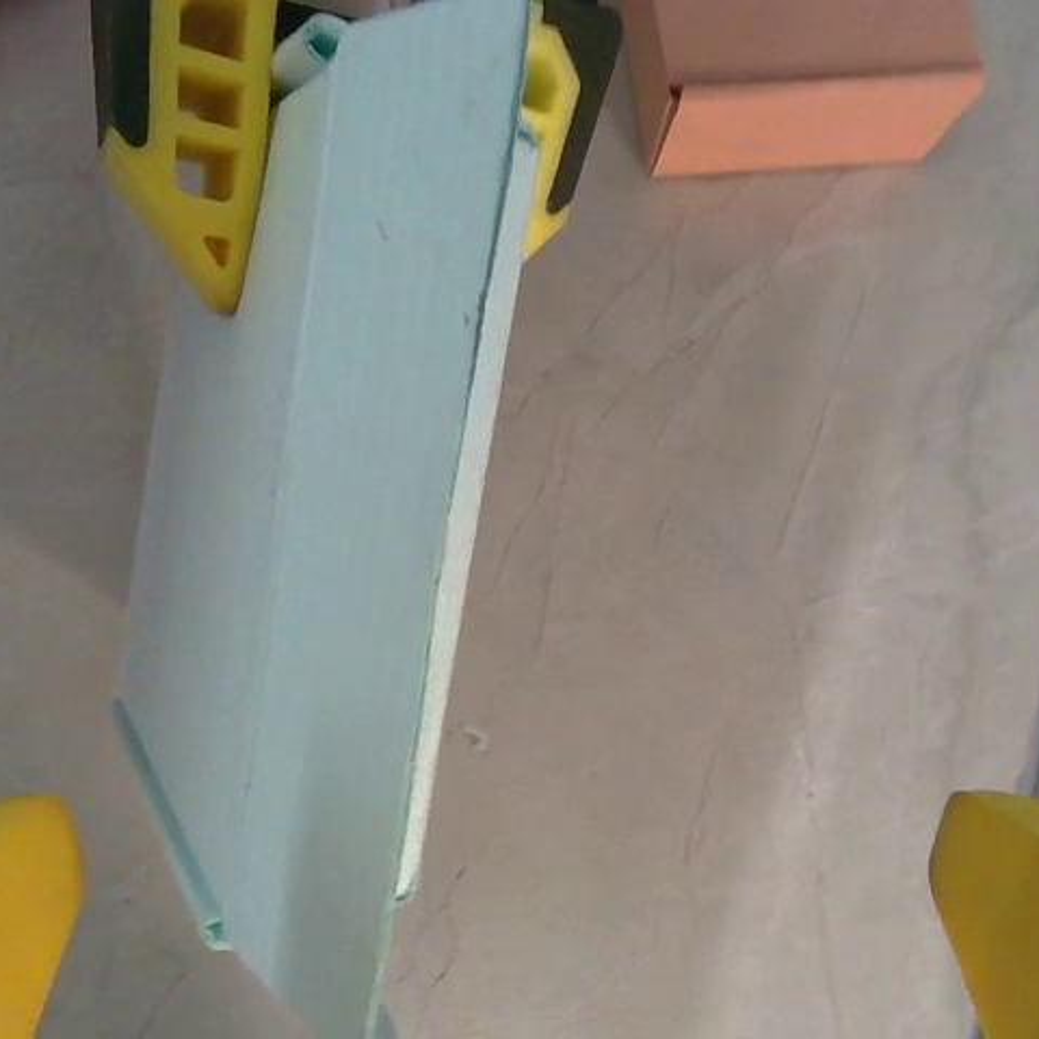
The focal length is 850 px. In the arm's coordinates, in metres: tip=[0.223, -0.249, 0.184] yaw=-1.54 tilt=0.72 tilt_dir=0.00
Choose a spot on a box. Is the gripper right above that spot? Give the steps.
Box: pixel (750, 85)
Spot straight below the gripper: (487, 785)
Offset right in the picture ≈ 0.081 m
Offset up in the picture ≈ 0.208 m
Picture right, in the arm's axes = (cos(yaw), sin(yaw)) = (cos(-1.54), sin(-1.54)) = (0.031, -1.000)
Picture up, in the arm's axes = (-sin(yaw), cos(yaw)) = (1.000, 0.031)
Move = offset right · picture right + offset up · picture up = 0.081 · (0.031, -1.000) + 0.208 · (1.000, 0.031) = (0.211, -0.075) m
New position = tip + move = (0.223, -0.249) + (0.211, -0.075) = (0.434, -0.324) m
Length of the move = √(0.211² + (-0.075)²) = 0.224 m
Lined up (within 0.02 m)? 0.224 ≥ 0.02, so no
